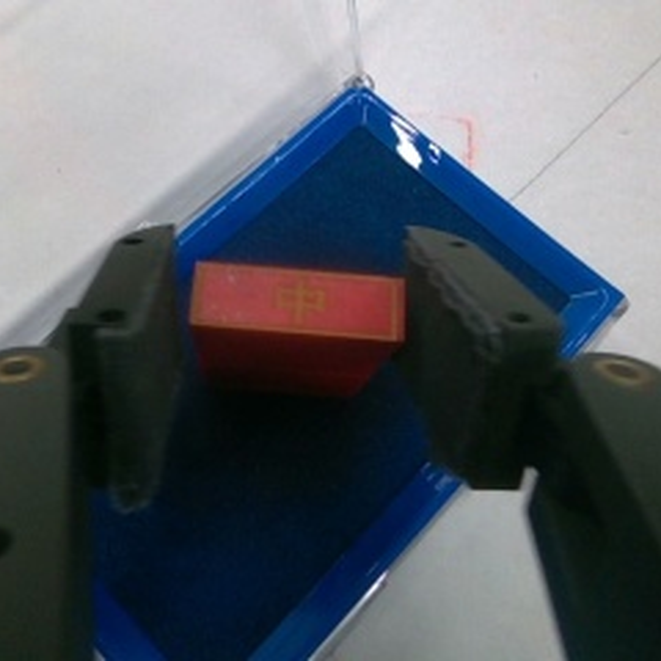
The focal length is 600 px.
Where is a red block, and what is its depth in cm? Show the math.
Location: (293, 323)
Endpoints: (192, 321), (403, 339)
Size in the image = sqrt((403 - 192)^2 + (339 - 321)^2) = 212 px
True size ≈ 3.5 cm
Depth = focal length * true size / size in the image = 600 * 3.5 / 212 = 9.9 cm
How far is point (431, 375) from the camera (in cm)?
9.1
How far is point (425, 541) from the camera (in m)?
0.134
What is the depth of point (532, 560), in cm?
13.2
